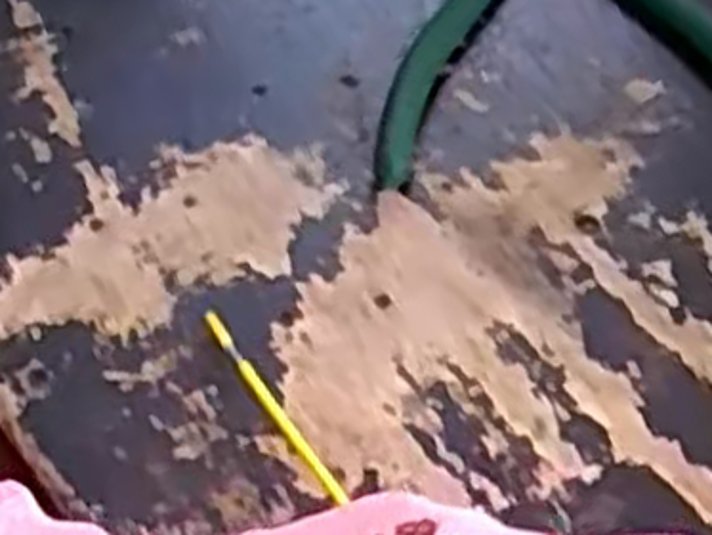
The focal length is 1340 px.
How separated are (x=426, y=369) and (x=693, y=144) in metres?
0.11

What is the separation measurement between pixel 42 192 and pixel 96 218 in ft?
0.06

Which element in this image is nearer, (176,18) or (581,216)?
(581,216)

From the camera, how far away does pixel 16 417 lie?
0.37 metres

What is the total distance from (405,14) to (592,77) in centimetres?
6.7

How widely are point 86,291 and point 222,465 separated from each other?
6.8 centimetres

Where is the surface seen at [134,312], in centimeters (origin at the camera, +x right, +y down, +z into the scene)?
(-6.3, 1.3, 38.9)

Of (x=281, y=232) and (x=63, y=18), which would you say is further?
(x=63, y=18)

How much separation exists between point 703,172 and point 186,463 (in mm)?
177

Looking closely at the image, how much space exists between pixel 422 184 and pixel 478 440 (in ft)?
0.28

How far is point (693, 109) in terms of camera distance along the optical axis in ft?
1.38

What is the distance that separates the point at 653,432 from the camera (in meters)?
0.37

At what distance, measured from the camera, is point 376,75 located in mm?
432

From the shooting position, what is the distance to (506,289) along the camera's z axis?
0.39 metres

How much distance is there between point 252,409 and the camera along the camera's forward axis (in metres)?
0.37

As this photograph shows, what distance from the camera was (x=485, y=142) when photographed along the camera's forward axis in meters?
0.42

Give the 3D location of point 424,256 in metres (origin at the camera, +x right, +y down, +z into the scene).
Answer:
(0.020, -0.003, 0.393)

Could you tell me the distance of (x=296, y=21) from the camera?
447 mm

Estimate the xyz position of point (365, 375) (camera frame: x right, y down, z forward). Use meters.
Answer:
(0.003, 0.030, 0.376)

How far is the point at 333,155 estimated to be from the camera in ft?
1.36

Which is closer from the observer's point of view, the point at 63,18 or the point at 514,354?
the point at 514,354
